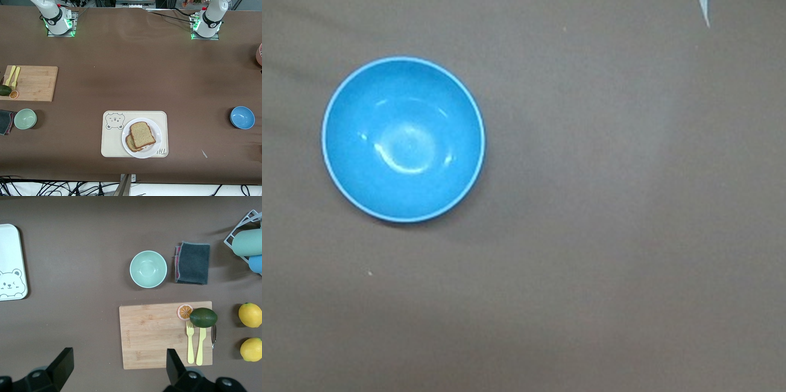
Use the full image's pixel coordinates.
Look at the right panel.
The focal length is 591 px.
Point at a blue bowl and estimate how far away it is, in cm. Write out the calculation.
Pixel: (405, 139)
Endpoints: (343, 80), (462, 198)
Span in the image = sqrt((462 - 343)^2 + (198 - 80)^2) = 168 px
Actual span: about 13.6 cm
Distance from the camera = focal length * actual span / span in the image = 591 * 13.6 / 168 = 47.8 cm
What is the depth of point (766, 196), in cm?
56.1
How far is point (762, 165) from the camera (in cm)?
55.7
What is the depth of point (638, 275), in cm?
56.6
